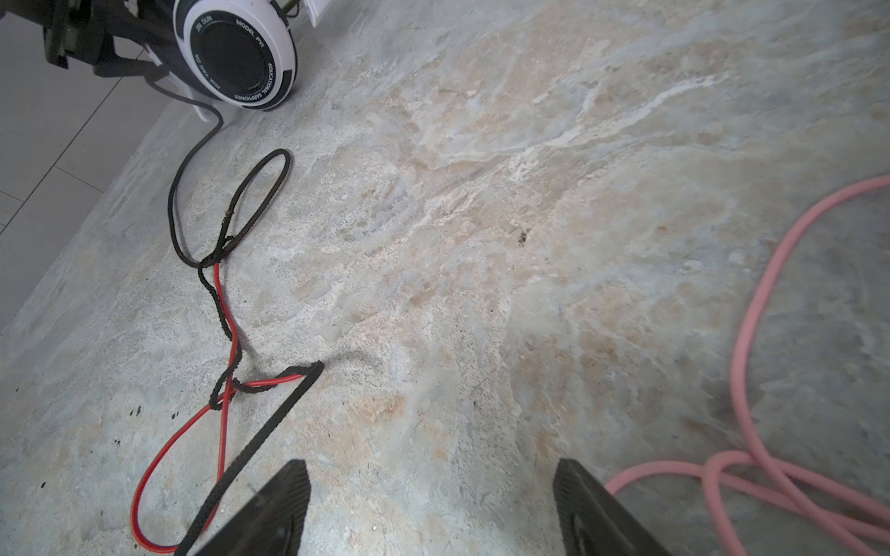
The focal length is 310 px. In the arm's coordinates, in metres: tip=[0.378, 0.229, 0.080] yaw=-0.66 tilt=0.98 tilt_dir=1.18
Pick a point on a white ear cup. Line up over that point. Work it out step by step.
White ear cup: at (233, 35)
Where the gripper would land: (475, 472)
Gap right in the picture ≈ -0.176 m
Gap up in the picture ≈ 0.328 m
Picture right, in the arm's axes = (cos(yaw), sin(yaw)) = (cos(-0.66), sin(-0.66)) = (0.790, -0.613)
Picture up, in the arm's axes = (-sin(yaw), cos(yaw)) = (0.613, 0.790)
Move = gap right × picture right + gap up × picture up = -0.176 × (0.790, -0.613) + 0.328 × (0.613, 0.790) = (0.062, 0.367) m
Goal = tip + move = (0.378, 0.229) + (0.062, 0.367) = (0.440, 0.596) m
Distance to move = √(0.062² + 0.367²) = 0.372 m
Lined up to begin with (within 0.02 m)? 0.372 ≥ 0.02, so no
